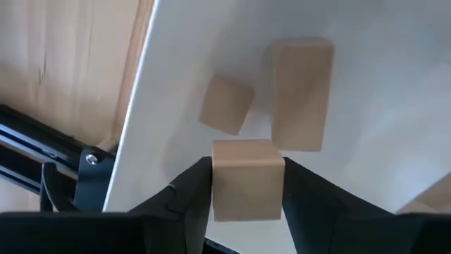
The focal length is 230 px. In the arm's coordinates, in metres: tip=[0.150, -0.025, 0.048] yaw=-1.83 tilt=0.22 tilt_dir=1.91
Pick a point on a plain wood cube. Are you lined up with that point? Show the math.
Plain wood cube: at (246, 178)
Where the gripper would land: (248, 169)
Error right in the picture ~ 0.001 m
Error up in the picture ~ 0.008 m (measured in the arm's xy plane; from this camera angle, the point appears below the landing spot)
Picture right, in the arm's axes = (cos(yaw), sin(yaw)) = (cos(-1.83), sin(-1.83)) = (-0.256, -0.967)
Picture up, in the arm's axes = (-sin(yaw), cos(yaw)) = (0.967, -0.256)
Move = error right * picture right + error up * picture up = 0.001 * (-0.256, -0.967) + 0.008 * (0.967, -0.256) = (0.007, -0.003) m
New position = tip + move = (0.150, -0.025) + (0.007, -0.003) = (0.157, -0.028) m
Length of the move = sqrt(0.007**2 + (-0.003)**2) = 0.008 m
Lined up (within 0.02 m)? 0.008 < 0.02, so yes
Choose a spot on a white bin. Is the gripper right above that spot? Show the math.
White bin: at (381, 84)
Where the gripper would land: (248, 169)
Error right in the picture ~ 0.077 m
Error up in the picture ~ 0.027 m
Picture right, in the arm's axes = (cos(yaw), sin(yaw)) = (cos(-1.83), sin(-1.83)) = (-0.256, -0.967)
Picture up, in the arm's axes = (-sin(yaw), cos(yaw)) = (0.967, -0.256)
Move = error right * picture right + error up * picture up = 0.077 * (-0.256, -0.967) + 0.027 * (0.967, -0.256) = (0.006, -0.081) m
New position = tip + move = (0.150, -0.025) + (0.006, -0.081) = (0.156, -0.106) m
Length of the move = sqrt(0.006**2 + (-0.081)**2) = 0.081 m
Lined up (within 0.02 m)? 0.081 >= 0.02, so no
